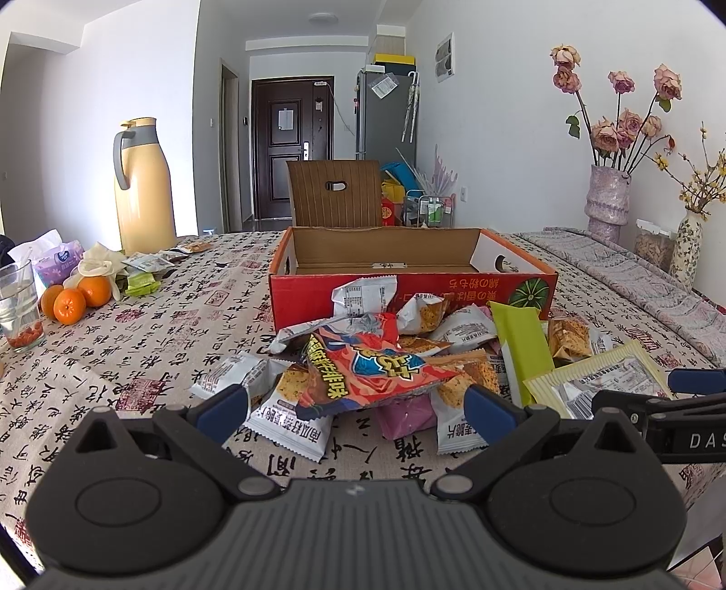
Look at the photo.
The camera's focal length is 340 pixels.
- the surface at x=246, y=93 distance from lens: 12.8 feet.
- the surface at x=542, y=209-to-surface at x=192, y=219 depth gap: 4.7 feet.
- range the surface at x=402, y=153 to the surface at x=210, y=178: 6.2 feet.
